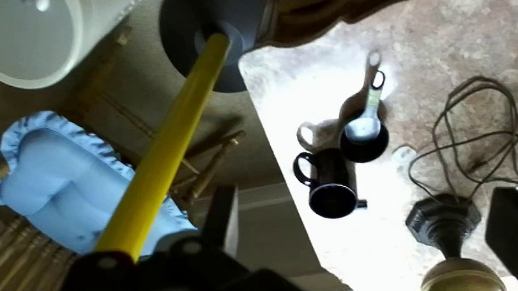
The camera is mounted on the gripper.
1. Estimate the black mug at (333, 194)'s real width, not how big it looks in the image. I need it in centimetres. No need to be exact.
Something like 7 centimetres.
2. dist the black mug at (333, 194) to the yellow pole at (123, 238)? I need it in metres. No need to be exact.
Somewhere around 0.35 metres.
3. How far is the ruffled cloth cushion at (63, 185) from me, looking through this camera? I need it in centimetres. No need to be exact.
The ruffled cloth cushion at (63, 185) sits about 112 centimetres away.
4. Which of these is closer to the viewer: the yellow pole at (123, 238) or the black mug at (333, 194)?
Should be the yellow pole.
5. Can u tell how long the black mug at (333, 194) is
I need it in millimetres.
I'd say 117 millimetres.
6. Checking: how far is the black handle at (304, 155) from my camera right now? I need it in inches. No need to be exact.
Roughly 32 inches.
